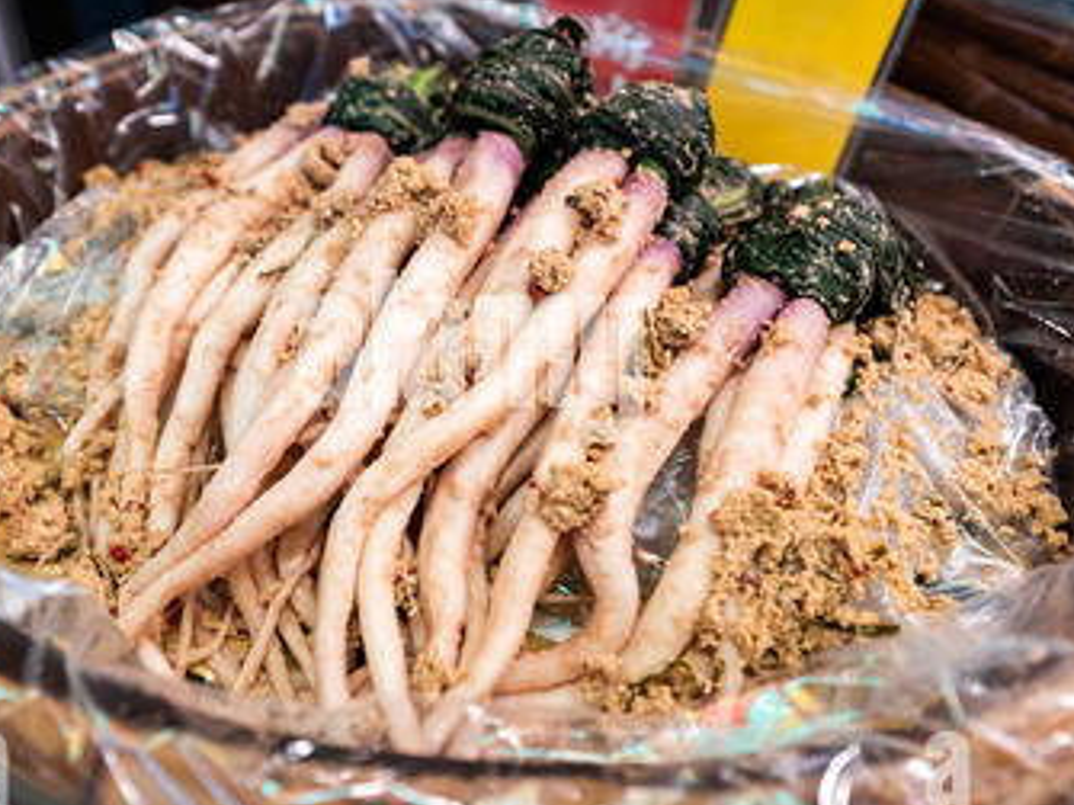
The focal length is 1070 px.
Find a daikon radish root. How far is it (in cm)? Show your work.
Position in the image: (508, 437)
Opposite edges: (424, 668), (578, 155)
Span in the image = √((578 − 424)² + (668 − 155)²) = 536 px
Physical span ≈ 19.1 cm
Depth = focal length × physical span / span in the image = 1070 × 19.1 / 536 = 38.1 cm
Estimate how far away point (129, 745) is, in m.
0.29
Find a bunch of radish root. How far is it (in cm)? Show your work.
Position in the image: (453, 386)
Opposite edges: (100, 559), (851, 194)
Span in the image = √((851 − 100)² + (559 − 194)²) = 835 px
Physical span ≈ 31.2 cm
Depth = focal length × physical span / span in the image = 1070 × 31.2 / 835 = 40.0 cm
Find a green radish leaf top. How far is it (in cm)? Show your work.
Position in the image: (828, 248)
Opposite edges: (751, 226), (915, 280)
Span in the image = √((915 − 751)² + (280 − 226)²) = 173 px
Physical span ≈ 6.8 cm
Depth = focal length × physical span / span in the image = 1070 × 6.8 / 173 = 42.1 cm
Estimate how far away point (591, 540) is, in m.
0.36
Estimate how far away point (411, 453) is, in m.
0.38
